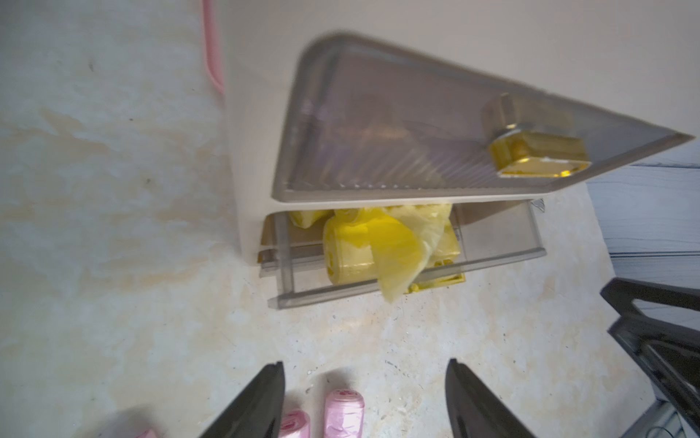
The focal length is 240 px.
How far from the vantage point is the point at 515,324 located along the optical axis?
1.174 feet

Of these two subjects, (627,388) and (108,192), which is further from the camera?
(627,388)

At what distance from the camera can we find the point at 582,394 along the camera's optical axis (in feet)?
1.274

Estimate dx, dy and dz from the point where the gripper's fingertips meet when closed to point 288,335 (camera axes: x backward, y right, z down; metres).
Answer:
(-0.133, -0.065, 0.041)

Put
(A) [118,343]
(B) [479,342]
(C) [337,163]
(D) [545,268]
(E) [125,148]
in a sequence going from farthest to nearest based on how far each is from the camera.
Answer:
(D) [545,268] > (B) [479,342] > (E) [125,148] > (A) [118,343] > (C) [337,163]

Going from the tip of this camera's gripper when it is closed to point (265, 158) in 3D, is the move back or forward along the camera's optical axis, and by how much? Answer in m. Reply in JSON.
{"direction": "back", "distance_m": 0.028}

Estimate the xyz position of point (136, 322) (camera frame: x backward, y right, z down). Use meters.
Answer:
(-0.187, -0.169, 0.065)

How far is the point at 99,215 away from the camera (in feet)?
0.628

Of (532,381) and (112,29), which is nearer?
(112,29)

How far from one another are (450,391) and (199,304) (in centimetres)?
20.3

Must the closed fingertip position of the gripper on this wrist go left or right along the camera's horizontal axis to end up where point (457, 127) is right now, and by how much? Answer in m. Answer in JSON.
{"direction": "right", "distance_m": 0.030}

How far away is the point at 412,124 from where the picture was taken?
2.67 inches

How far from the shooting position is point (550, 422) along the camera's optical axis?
34.7 cm

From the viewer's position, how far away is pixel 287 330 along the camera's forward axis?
0.229m

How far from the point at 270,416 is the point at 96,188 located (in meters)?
0.230

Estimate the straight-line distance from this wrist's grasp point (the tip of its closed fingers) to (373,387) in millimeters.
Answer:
185

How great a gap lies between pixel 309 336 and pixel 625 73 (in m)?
0.247

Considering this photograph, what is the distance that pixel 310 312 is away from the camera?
0.241 m

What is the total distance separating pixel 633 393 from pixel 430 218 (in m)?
0.641

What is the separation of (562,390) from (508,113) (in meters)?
0.477

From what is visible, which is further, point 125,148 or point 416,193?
point 125,148

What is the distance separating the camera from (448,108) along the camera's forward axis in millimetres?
64

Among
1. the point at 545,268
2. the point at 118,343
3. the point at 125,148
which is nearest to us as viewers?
the point at 118,343

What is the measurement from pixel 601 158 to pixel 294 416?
0.868 feet

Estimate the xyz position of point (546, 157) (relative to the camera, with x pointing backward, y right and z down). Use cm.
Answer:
(-8.3, 6.4, -2.4)

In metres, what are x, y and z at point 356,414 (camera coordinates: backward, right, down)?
(-0.209, -0.001, 0.145)

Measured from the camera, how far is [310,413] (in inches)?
8.73
